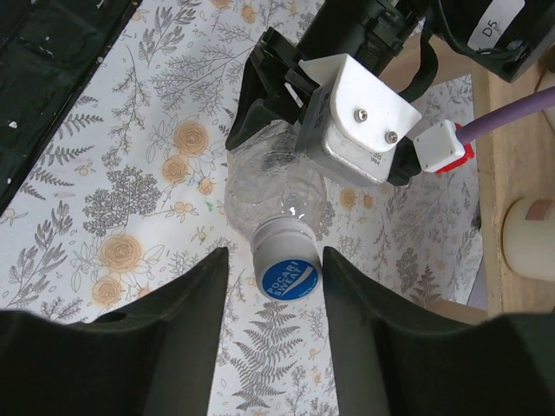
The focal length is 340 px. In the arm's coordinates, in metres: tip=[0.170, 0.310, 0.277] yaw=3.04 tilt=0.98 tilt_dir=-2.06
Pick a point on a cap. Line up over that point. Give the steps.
Cap: at (288, 269)
Spot straight below the gripper: (274, 255)
Error right in the picture: about 0.002 m
Error up in the picture: about -0.005 m
Picture right, in the arm's axes = (cos(yaw), sin(yaw)) = (cos(3.04), sin(3.04)) = (-0.995, 0.101)
Picture up, in the arm's axes = (-sin(yaw), cos(yaw)) = (-0.101, -0.995)
Move = error right * picture right + error up * picture up = 0.002 * (-0.995, 0.101) + (-0.005) * (-0.101, -0.995) = (-0.001, 0.005) m
Target = tip + move = (0.170, 0.310) + (-0.001, 0.005) = (0.169, 0.315) m
Length of the move = sqrt((-0.001)^2 + 0.005^2) = 0.005 m
Lined up to begin with (within 0.02 m)? 0.005 < 0.02, so yes
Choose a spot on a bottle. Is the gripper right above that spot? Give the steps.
Bottle: at (274, 192)
Spot straight below the gripper: (274, 255)
Error right in the picture: about 0.011 m
Error up in the picture: about 0.029 m
Picture right, in the arm's axes = (cos(yaw), sin(yaw)) = (cos(3.04), sin(3.04)) = (-0.995, 0.101)
Picture up, in the arm's axes = (-sin(yaw), cos(yaw)) = (-0.101, -0.995)
Move = error right * picture right + error up * picture up = 0.011 * (-0.995, 0.101) + 0.029 * (-0.101, -0.995) = (-0.014, -0.028) m
Target = tip + move = (0.170, 0.310) + (-0.014, -0.028) = (0.156, 0.282) m
Length of the move = sqrt((-0.014)^2 + (-0.028)^2) = 0.031 m
Lined up (within 0.02 m)? 0.031 >= 0.02, so no
